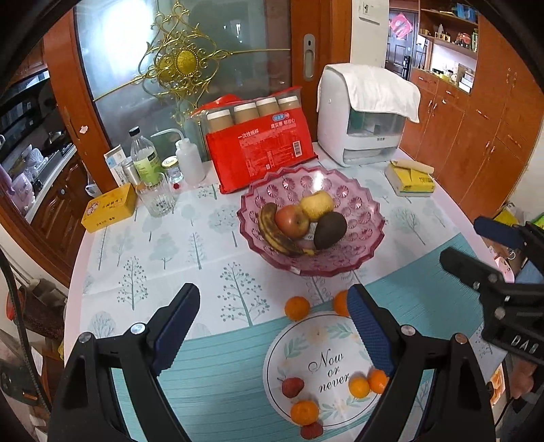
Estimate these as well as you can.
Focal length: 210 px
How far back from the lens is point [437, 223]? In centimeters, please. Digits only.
43.0

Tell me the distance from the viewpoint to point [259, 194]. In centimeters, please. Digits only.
43.3

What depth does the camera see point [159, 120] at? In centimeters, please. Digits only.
50.0

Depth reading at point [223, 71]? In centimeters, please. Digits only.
45.2

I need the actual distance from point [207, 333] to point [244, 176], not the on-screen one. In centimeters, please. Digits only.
35.2

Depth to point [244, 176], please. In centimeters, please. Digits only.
48.6

